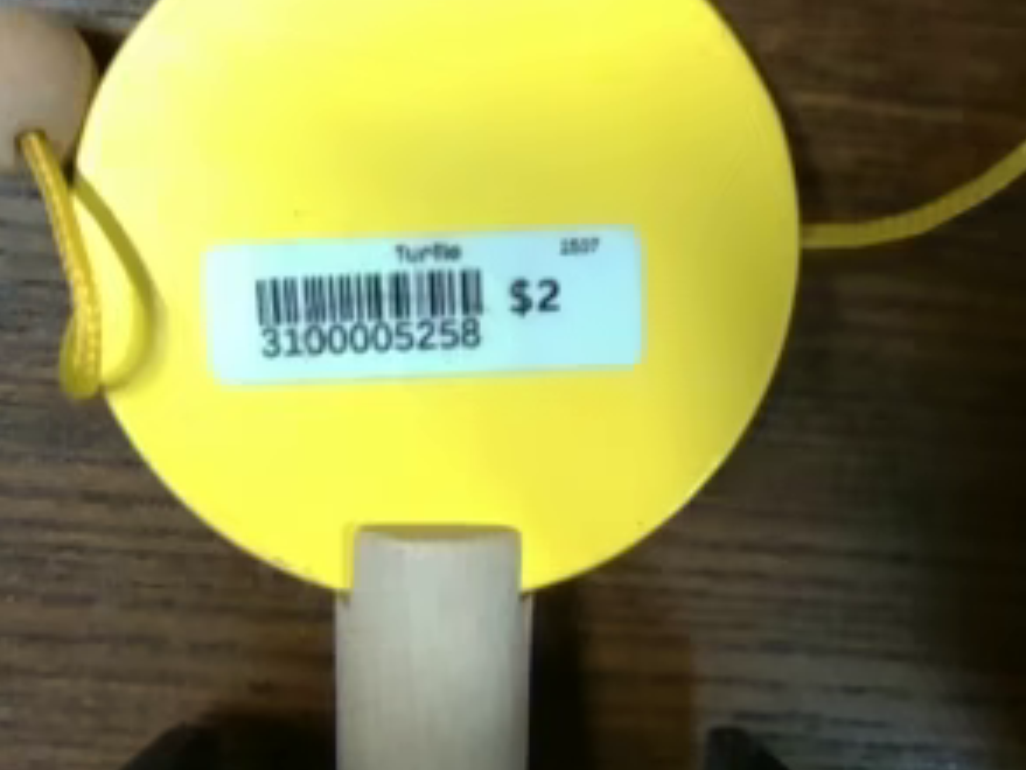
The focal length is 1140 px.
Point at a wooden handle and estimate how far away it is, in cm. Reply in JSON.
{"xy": [432, 617], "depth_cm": 7.9}
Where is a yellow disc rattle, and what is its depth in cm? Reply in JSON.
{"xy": [432, 236], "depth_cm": 7.7}
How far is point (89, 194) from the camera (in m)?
0.077
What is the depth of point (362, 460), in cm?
8.1
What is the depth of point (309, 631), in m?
0.096
